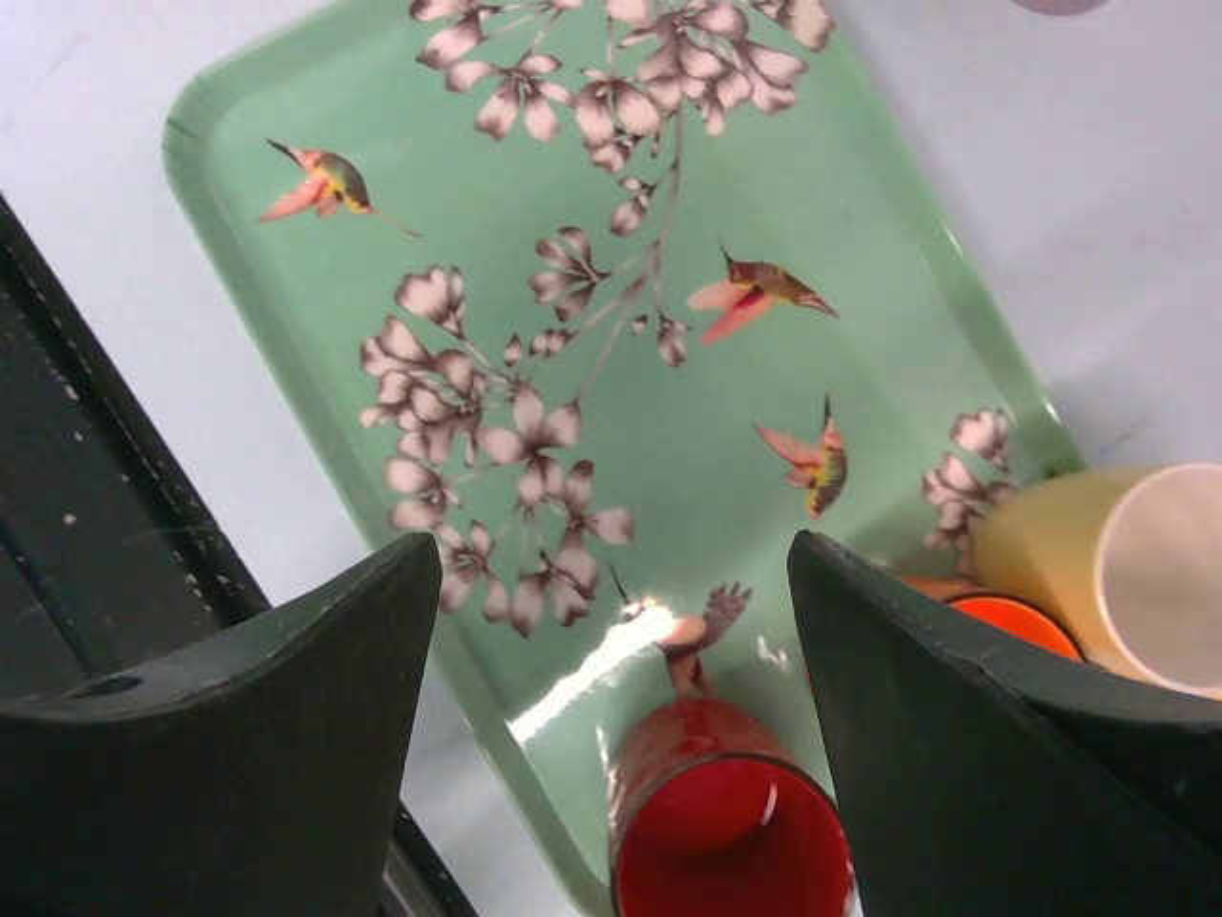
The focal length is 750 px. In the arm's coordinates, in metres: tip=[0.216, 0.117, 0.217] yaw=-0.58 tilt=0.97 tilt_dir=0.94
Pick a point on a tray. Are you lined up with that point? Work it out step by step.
Tray: at (506, 381)
Spot straight below the gripper: (592, 534)
Error right in the picture: about -0.039 m
Error up in the picture: about 0.072 m
Picture right, in the arm's axes = (cos(yaw), sin(yaw)) = (cos(-0.58), sin(-0.58)) = (0.836, -0.548)
Picture up, in the arm's axes = (-sin(yaw), cos(yaw)) = (0.548, 0.836)
Move = error right * picture right + error up * picture up = -0.039 * (0.836, -0.548) + 0.072 * (0.548, 0.836) = (0.007, 0.082) m
Goal = tip + move = (0.216, 0.117) + (0.007, 0.082) = (0.223, 0.199) m
Length of the move = sqrt(0.007^2 + 0.082^2) = 0.082 m
Lined up (within 0.02 m)? 0.082 >= 0.02, so no
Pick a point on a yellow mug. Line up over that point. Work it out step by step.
Yellow mug: at (1083, 526)
Spot straight below the gripper: (592, 534)
Error right in the picture: about 0.177 m
Error up in the picture: about 0.002 m
Picture right, in the arm's axes = (cos(yaw), sin(yaw)) = (cos(-0.58), sin(-0.58)) = (0.836, -0.548)
Picture up, in the arm's axes = (-sin(yaw), cos(yaw)) = (0.548, 0.836)
Move = error right * picture right + error up * picture up = 0.177 * (0.836, -0.548) + 0.002 * (0.548, 0.836) = (0.149, -0.095) m
Goal = tip + move = (0.216, 0.117) + (0.149, -0.095) = (0.365, 0.022) m
Length of the move = sqrt(0.149^2 + (-0.095)^2) = 0.177 m
Lined up to begin with (within 0.02 m)? 0.177 >= 0.02, so no
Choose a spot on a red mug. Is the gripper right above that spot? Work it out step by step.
Red mug: at (722, 831)
Spot straight below the gripper: (592, 534)
Error right in the picture: about 0.059 m
Error up in the picture: about -0.136 m
Picture right, in the arm's axes = (cos(yaw), sin(yaw)) = (cos(-0.58), sin(-0.58)) = (0.836, -0.548)
Picture up, in the arm's axes = (-sin(yaw), cos(yaw)) = (0.548, 0.836)
Move = error right * picture right + error up * picture up = 0.059 * (0.836, -0.548) + (-0.136) * (0.548, 0.836) = (-0.025, -0.146) m
Goal = tip + move = (0.216, 0.117) + (-0.025, -0.146) = (0.191, -0.029) m
Length of the move = sqrt((-0.025)^2 + (-0.146)^2) = 0.148 m
Lined up (within 0.02 m)? 0.148 >= 0.02, so no
